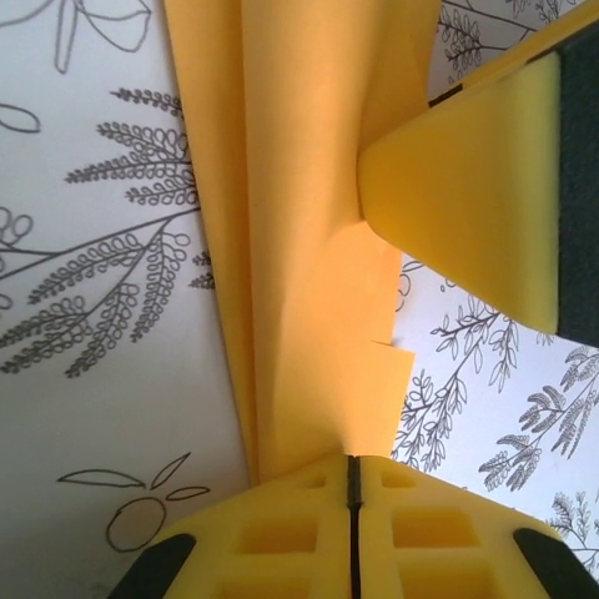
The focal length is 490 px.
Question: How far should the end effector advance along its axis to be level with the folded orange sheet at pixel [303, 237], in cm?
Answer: 0.7

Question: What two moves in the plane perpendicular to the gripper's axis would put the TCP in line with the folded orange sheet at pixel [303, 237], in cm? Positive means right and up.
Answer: (-0.9, 4.6)

